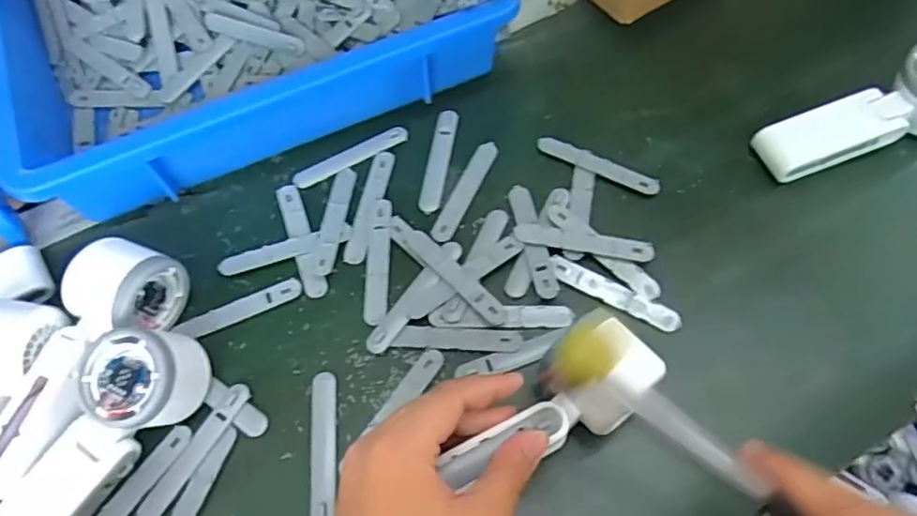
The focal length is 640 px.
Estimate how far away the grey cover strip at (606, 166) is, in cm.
48.2
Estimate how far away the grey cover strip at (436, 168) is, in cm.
49.3
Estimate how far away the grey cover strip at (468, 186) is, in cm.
47.9
